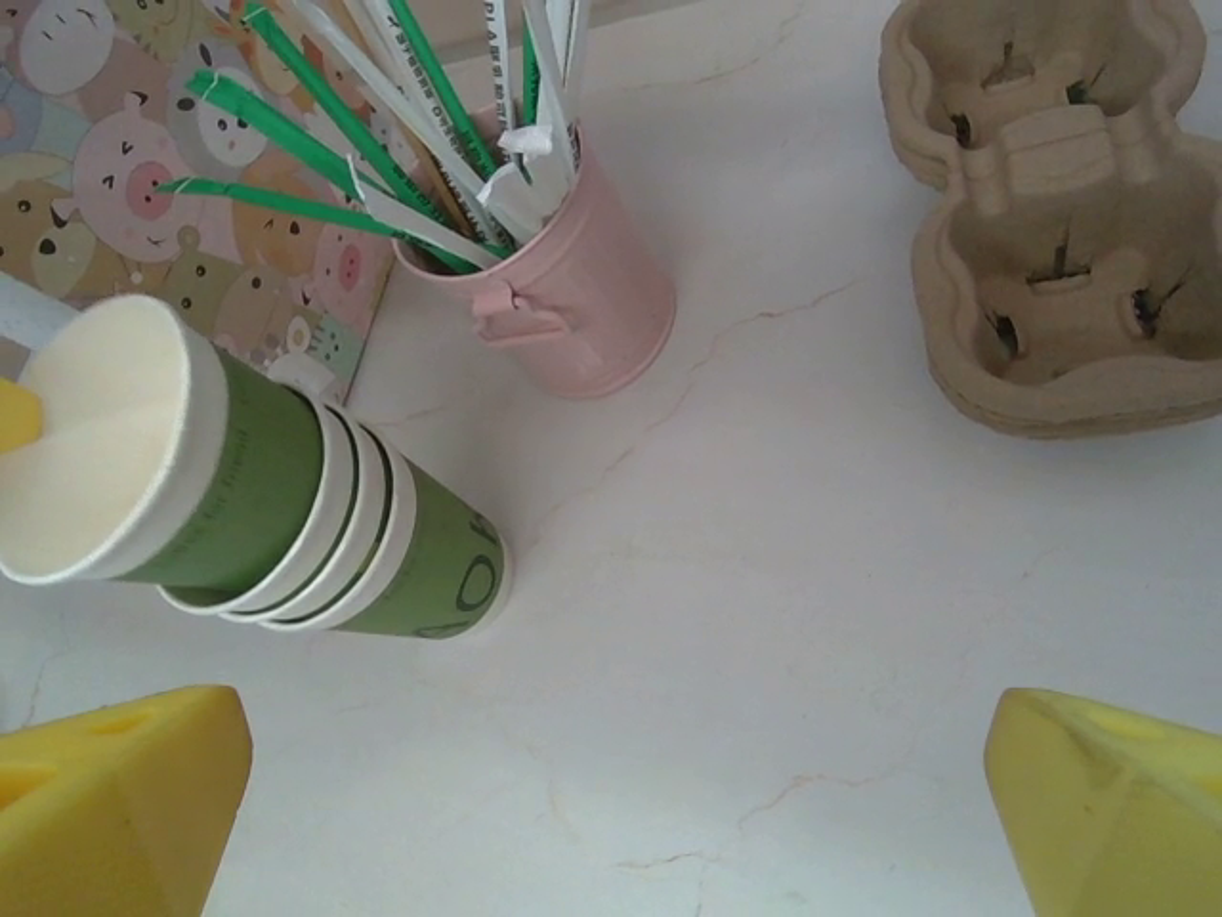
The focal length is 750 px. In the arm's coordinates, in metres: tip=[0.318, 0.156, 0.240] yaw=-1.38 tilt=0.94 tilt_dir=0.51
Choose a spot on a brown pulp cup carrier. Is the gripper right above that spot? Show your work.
Brown pulp cup carrier: at (1051, 213)
Spot straight below the gripper: (845, 766)
Error right in the picture ≈ 0.102 m
Error up in the picture ≈ 0.188 m
Picture right, in the arm's axes = (cos(yaw), sin(yaw)) = (cos(-1.38), sin(-1.38)) = (0.190, -0.982)
Picture up, in the arm's axes = (-sin(yaw), cos(yaw)) = (0.982, 0.190)
Move = error right × picture right + error up × picture up = 0.102 × (0.190, -0.982) + 0.188 × (0.982, 0.190) = (0.204, -0.064) m
New position = tip + move = (0.318, 0.156) + (0.204, -0.064) = (0.522, 0.092) m
Distance to move = √(0.204² + (-0.064)²) = 0.214 m
Lined up (within 0.02 m)? 0.214 ≥ 0.02, so no
